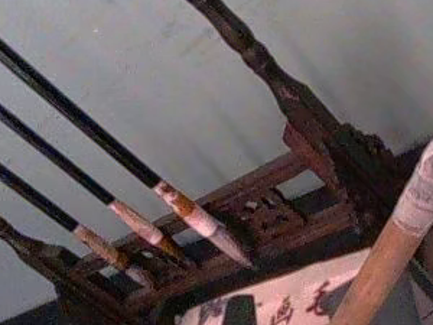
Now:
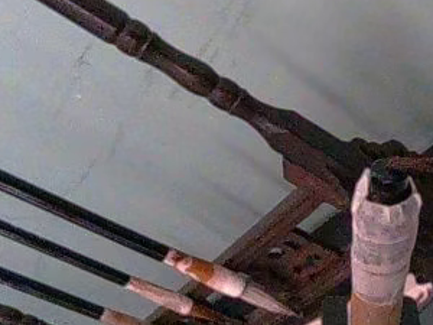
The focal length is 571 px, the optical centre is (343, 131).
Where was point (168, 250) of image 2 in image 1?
[159, 180]
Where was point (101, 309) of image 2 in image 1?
[76, 224]
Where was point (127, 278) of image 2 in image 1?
[112, 199]
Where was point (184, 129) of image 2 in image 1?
[182, 85]
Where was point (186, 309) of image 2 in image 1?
[156, 240]
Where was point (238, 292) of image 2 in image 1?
[209, 234]
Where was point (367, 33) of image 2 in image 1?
[370, 42]
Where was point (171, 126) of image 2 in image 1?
[171, 79]
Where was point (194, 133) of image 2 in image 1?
[190, 91]
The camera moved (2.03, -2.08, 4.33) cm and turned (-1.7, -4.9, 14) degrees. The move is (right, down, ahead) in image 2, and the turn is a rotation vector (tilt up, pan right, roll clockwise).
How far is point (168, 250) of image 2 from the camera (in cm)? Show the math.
Match in image 1: (159, 180)
Lens distortion: small
Without the rotation = (159, 180) rotated by (1.7, 4.9, -14) degrees = (226, 198)
Parallax in x = 226 - 168 = 58 px
Pixels from centre = 226 - 343 = -117 px
Depth = (focal length * move right - pixels from centre * move ahead) / parallax = (571 * 2.03 - (-117) * 4.33) / 58 = (1159.13 - (-506.61)) / 58 = 1665.74 / 58 = 28.7 cm
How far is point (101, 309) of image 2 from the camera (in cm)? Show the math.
Match in image 1: (76, 224)
Lens distortion: small
Without the rotation = (76, 224) rotated by (1.7, 4.9, -14) degrees = (161, 258)
Parallax in x = 161 - 101 = 60 px
Pixels from centre = 161 - 343 = -182 px
Depth = (focal length * move right - pixels from centre * move ahead) / parallax = (571 * 2.03 - (-182) * 4.33) / 60 = (1159.13 - (-788.06)) / 60 = 1947.19 / 60 = 32.5 cm
